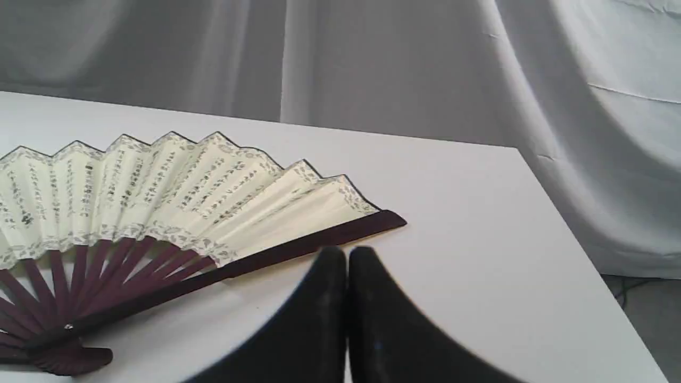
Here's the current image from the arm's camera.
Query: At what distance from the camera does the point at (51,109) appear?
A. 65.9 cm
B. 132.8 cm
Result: A. 65.9 cm
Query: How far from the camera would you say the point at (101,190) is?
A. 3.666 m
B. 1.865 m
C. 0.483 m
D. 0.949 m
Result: C. 0.483 m
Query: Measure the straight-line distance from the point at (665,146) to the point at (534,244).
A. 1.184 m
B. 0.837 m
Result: A. 1.184 m
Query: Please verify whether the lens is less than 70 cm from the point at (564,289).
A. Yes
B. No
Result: A. Yes
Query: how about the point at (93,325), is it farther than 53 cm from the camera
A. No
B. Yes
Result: A. No
